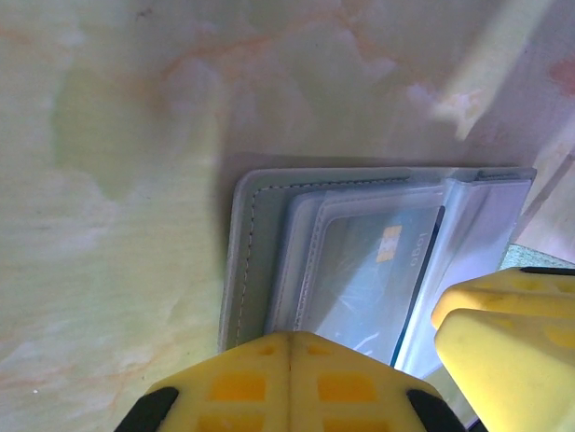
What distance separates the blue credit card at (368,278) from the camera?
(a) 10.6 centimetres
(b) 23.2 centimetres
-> (a) 10.6 centimetres
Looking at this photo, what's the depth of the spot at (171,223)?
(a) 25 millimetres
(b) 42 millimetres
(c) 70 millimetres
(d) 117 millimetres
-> (c) 70 millimetres
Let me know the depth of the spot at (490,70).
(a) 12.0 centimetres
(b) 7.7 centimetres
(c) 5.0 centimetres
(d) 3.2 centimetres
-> (a) 12.0 centimetres
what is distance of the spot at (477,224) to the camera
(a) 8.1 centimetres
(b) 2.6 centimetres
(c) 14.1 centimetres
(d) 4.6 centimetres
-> (c) 14.1 centimetres
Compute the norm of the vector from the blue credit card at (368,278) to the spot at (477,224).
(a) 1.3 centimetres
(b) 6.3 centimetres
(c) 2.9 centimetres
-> (b) 6.3 centimetres
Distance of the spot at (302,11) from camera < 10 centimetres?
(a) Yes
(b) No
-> (a) Yes
